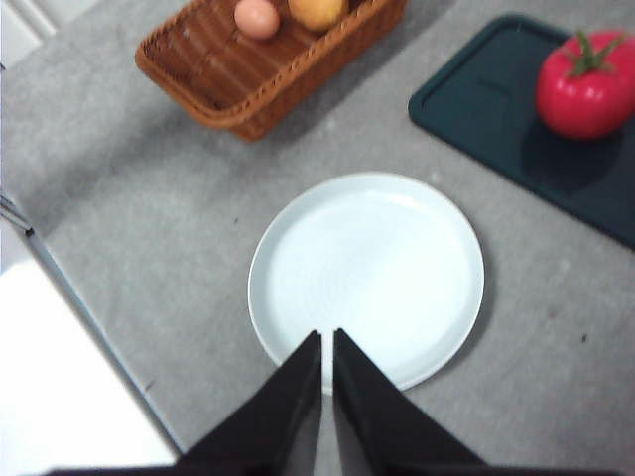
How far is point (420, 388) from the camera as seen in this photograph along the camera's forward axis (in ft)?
1.05

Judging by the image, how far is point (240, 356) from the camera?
0.36 metres

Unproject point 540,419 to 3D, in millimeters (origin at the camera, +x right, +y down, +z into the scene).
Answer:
(140, 120, 293)

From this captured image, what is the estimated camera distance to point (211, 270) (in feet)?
1.34

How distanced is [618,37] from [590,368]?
0.794 feet

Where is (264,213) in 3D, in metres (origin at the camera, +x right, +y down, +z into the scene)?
(-0.058, -0.022, 0.425)

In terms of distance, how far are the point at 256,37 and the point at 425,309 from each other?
0.36m

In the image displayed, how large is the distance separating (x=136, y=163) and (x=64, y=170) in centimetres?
9.5

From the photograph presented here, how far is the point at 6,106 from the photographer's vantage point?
617 millimetres

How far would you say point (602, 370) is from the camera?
0.30m

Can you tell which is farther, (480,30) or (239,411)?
(480,30)

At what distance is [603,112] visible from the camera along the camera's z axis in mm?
330

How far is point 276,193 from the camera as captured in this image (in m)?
0.43

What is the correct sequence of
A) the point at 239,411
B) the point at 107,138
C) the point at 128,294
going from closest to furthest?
the point at 239,411 < the point at 128,294 < the point at 107,138

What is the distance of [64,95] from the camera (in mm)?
595

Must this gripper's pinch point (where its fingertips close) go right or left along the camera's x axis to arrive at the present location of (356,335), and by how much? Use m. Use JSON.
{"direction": "right", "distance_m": 0.023}

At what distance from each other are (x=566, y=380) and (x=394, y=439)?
281mm

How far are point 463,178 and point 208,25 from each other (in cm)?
34.2

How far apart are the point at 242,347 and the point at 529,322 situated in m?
0.22

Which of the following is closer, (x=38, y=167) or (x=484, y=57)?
(x=484, y=57)

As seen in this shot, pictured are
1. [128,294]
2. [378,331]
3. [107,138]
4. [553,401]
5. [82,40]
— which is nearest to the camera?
[553,401]

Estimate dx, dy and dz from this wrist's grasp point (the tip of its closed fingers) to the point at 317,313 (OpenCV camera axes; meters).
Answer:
(-0.008, 0.033, 0.237)

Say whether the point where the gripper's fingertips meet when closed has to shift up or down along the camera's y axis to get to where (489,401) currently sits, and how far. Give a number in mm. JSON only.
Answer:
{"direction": "down", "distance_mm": 82}

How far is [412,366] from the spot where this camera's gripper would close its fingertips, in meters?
0.22

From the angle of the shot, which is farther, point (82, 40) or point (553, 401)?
point (82, 40)

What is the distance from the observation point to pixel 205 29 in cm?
51.6

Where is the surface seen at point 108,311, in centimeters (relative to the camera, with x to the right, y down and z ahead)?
(-19.9, 6.9, 41.4)
